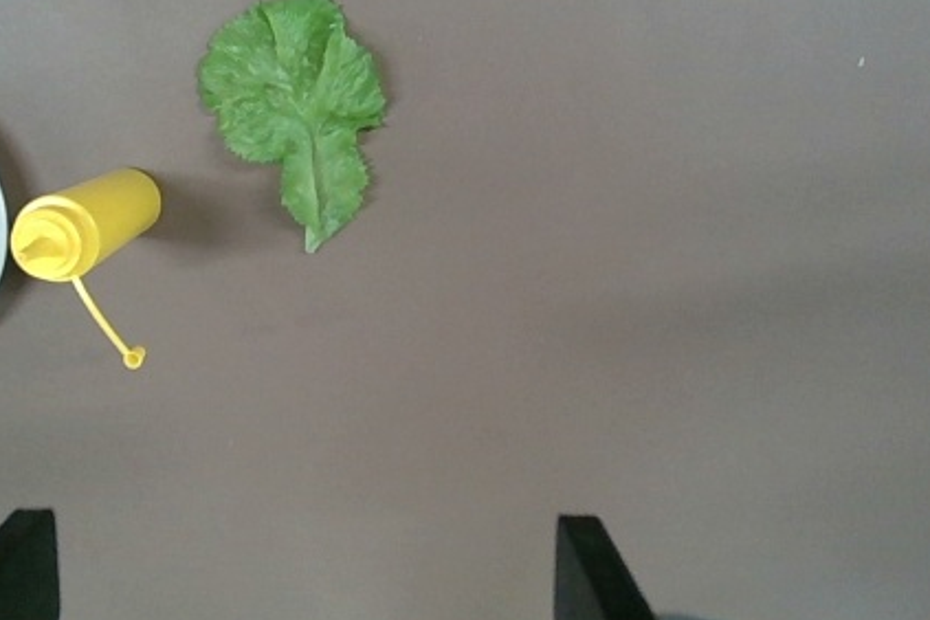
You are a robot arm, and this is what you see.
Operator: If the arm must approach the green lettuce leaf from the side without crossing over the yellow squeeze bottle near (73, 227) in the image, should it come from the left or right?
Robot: right
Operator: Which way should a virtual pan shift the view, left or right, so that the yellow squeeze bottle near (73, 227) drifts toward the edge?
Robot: right
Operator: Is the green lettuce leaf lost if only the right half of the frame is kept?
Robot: yes
